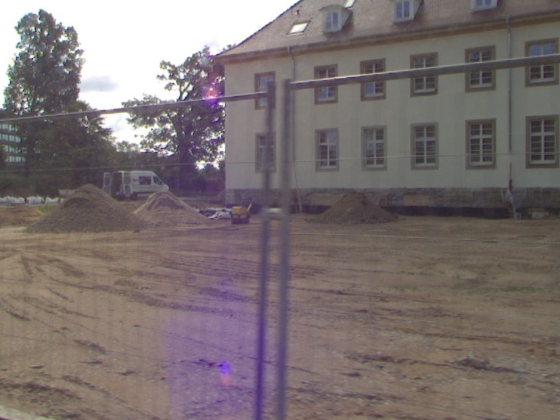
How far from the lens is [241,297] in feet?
36.9

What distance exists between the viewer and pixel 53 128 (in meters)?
70.8

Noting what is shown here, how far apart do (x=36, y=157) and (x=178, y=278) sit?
68.0 m

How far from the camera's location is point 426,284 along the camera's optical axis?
13095 mm

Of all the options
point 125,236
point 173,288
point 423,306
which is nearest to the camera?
point 423,306

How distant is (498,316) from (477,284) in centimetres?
323

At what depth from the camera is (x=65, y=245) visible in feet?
69.7

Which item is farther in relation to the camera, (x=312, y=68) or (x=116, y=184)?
(x=116, y=184)

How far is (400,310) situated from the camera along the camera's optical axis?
10.2 m

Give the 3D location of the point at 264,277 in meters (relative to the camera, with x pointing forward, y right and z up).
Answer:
(13.84, -0.35, -1.34)

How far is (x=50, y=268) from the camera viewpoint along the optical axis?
49.5 feet

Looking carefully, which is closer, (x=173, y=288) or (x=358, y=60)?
(x=173, y=288)

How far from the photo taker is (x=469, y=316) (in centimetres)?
977

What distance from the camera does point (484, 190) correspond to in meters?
36.5

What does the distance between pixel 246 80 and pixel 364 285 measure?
3207cm

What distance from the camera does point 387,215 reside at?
103 ft

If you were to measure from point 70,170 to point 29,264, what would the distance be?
185ft

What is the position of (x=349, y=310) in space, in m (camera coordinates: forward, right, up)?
(10.27, 1.01, -1.45)

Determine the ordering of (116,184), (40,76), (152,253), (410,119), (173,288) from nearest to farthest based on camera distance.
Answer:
(173,288)
(152,253)
(410,119)
(116,184)
(40,76)

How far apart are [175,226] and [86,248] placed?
10.1m

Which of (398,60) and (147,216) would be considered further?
(398,60)

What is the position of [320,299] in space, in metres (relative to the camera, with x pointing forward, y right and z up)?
(11.20, 0.64, -1.43)

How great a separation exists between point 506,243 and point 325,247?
6005mm
